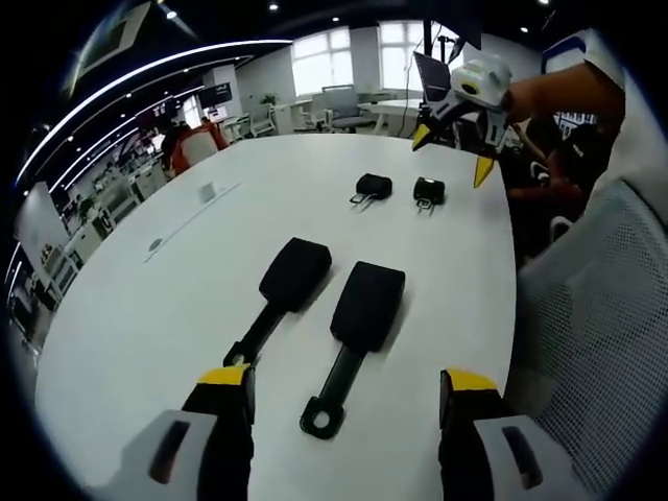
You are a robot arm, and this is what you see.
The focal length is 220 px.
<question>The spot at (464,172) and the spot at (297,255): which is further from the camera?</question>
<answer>The spot at (464,172)</answer>
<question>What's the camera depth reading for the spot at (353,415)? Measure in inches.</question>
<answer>Around 6 inches</answer>
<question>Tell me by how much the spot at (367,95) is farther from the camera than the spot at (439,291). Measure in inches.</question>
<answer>Around 122 inches</answer>
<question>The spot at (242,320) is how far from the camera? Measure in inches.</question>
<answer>Around 8 inches</answer>
